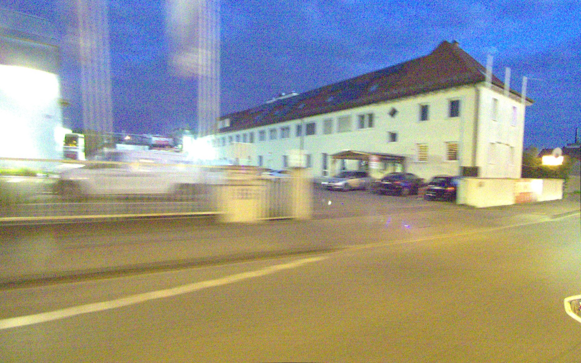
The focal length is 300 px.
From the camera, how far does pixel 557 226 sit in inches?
419

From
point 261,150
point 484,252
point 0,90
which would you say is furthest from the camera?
point 261,150

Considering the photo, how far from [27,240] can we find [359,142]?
82.7ft

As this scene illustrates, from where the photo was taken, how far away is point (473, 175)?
47.9 ft

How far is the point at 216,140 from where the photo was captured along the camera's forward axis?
5410 cm

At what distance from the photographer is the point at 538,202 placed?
19.5 meters

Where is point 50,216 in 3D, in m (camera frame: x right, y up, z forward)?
(-6.03, -0.77, 7.41)

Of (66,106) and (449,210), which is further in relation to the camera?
(66,106)

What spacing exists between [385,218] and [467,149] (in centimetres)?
1384

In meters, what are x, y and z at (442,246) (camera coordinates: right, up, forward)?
(3.57, -1.43, 7.10)

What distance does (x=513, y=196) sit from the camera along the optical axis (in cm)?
1740

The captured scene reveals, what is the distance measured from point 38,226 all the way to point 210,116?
4.33m

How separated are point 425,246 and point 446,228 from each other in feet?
9.40

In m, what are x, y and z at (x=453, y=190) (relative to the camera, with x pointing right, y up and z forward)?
(8.48, -0.32, 15.74)

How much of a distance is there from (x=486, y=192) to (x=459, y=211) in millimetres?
3566

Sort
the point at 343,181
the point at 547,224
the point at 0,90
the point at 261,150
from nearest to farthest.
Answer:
the point at 547,224, the point at 343,181, the point at 0,90, the point at 261,150

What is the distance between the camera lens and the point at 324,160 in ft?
105

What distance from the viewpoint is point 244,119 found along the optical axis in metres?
50.1

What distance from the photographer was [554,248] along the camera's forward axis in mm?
7106

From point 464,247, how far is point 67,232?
8.76 metres

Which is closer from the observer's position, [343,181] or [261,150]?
[343,181]

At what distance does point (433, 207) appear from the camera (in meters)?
13.2

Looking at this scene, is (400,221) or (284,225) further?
(400,221)
